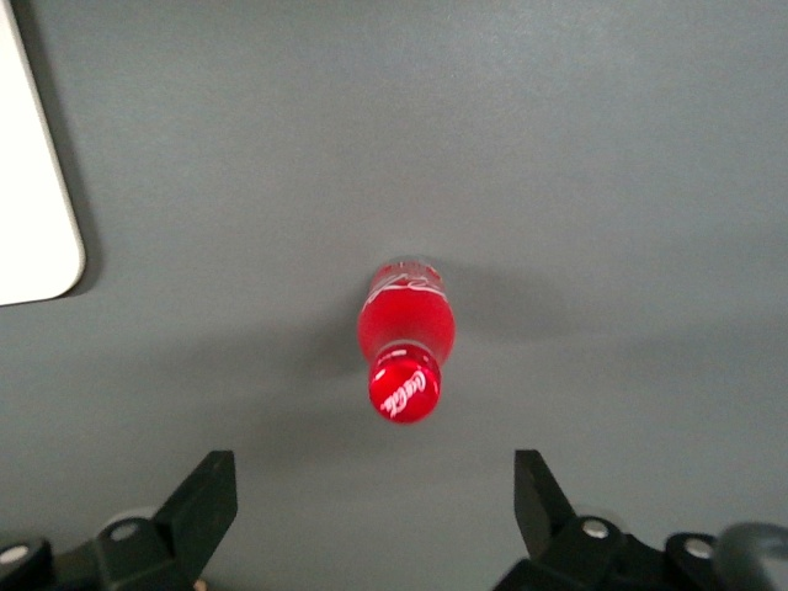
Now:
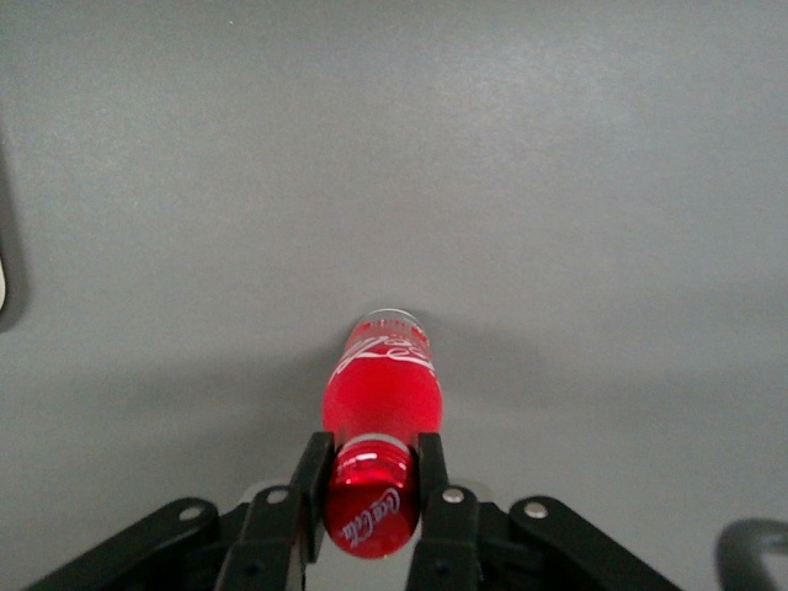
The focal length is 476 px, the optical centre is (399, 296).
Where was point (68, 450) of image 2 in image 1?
[146, 390]
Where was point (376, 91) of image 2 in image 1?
[394, 53]
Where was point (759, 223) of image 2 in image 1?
[765, 154]
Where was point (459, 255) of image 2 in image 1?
[478, 201]
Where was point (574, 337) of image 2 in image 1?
[587, 272]
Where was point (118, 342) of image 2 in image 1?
[181, 296]
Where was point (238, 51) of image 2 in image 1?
[266, 24]
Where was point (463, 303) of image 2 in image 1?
[483, 245]
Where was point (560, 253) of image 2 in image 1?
[572, 194]
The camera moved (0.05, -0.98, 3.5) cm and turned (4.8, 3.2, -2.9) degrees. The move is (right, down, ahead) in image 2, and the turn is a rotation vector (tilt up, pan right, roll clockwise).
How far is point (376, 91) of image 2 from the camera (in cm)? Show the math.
Match in image 1: (394, 53)
Lens distortion: small
Without the rotation = (394, 53) rotated by (-4.8, -3.2, 2.9) degrees = (379, 100)
Parallax in y = 100 - 91 = 9 px, too small to triangulate
Depth by eye ≈ 29.2 cm
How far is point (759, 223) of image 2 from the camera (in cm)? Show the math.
Match in image 1: (765, 154)
Lens distortion: small
Without the rotation = (765, 154) rotated by (-4.8, -3.2, 2.9) degrees = (723, 218)
Parallax in x = 723 - 759 = -36 px
Pixels from centre = 723 - 399 = 324 px
Depth = (focal length * move right - pixels from centre * move ahead) / parallax = (476 * 0.05 - 324 * 3.5) / (-36) = (23.8 - 1134) / (-36) = -1110.2 / (-36) = 30.8 cm
